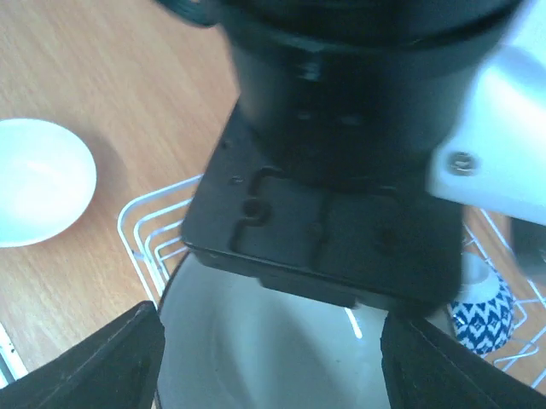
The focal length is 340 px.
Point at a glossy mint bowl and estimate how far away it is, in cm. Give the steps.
Pixel: (48, 170)
Opposite edges: (48, 122), (48, 238)
Apparent span = 238 - 122 = 116 px
Real span ~ 10.7 cm
Distance = focal length * real span / apparent span = 340 * 10.7 / 116 = 31.4 cm
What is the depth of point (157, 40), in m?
0.432
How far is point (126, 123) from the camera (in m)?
0.380
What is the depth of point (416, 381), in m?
0.072
